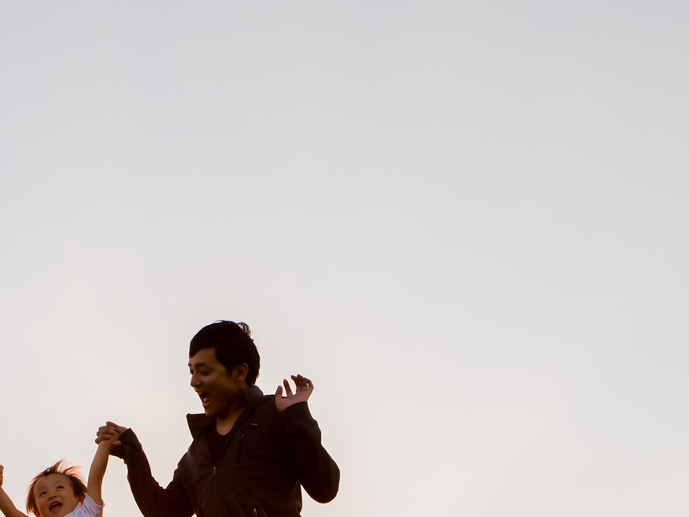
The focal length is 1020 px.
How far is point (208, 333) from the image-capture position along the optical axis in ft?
18.1

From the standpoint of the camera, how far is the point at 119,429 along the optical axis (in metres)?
5.58

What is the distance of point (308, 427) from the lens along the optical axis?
5.04m

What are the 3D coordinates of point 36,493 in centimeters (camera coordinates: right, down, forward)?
(-197, 152, 624)

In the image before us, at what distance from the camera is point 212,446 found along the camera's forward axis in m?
5.41

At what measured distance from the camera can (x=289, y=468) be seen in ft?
16.9

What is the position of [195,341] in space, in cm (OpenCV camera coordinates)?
(-82, 47, 551)

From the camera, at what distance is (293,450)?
16.7 feet

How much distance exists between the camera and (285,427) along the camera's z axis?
508 cm

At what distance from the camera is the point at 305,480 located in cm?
507

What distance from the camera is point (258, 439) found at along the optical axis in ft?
17.0

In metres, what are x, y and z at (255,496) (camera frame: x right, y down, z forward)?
(-0.44, 1.19, 4.95)
